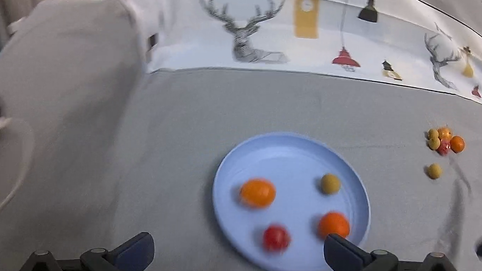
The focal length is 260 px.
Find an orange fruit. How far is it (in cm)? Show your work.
Position in the image: (258, 192)
Endpoints: (239, 193), (275, 193)
Span in pixels = 275 - 239 = 36 px
Physical span ≈ 4.2 cm
Distance from the camera = focal length × physical span / span in pixels = 260 × 4.2 / 36 = 30.3 cm
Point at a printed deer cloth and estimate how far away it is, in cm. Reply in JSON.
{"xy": [259, 32], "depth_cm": 54.3}
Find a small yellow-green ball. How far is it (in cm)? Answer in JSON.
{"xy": [330, 184], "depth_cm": 32.6}
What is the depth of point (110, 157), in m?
0.304
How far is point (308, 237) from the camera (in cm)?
29.5
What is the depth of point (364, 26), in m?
0.545
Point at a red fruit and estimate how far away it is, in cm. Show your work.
Position in the image: (275, 238)
Endpoints: (262, 238), (290, 238)
Span in pixels = 290 - 262 = 28 px
Physical span ≈ 3.1 cm
Distance from the camera = focal length × physical span / span in pixels = 260 × 3.1 / 28 = 28.8 cm
